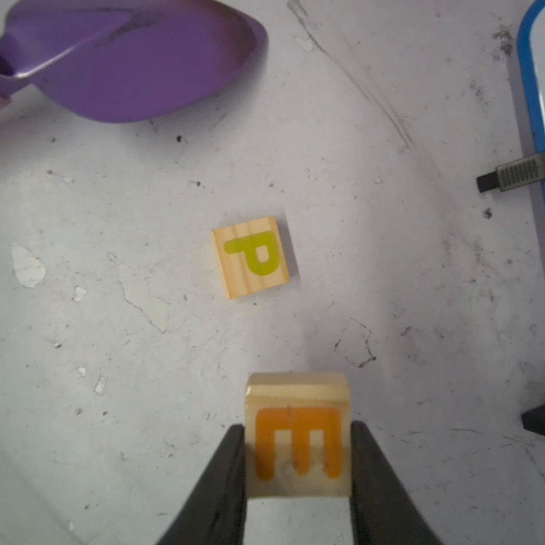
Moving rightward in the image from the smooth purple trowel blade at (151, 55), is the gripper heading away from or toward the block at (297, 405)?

Toward

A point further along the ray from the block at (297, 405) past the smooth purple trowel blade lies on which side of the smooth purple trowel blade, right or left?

Left

